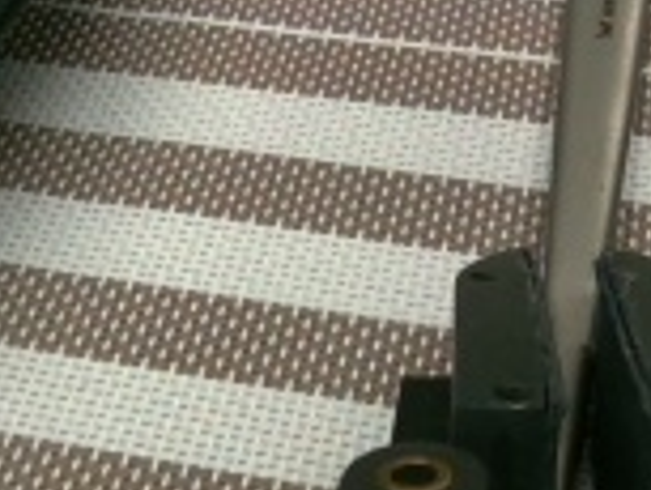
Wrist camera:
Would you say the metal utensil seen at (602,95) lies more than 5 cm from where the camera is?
yes
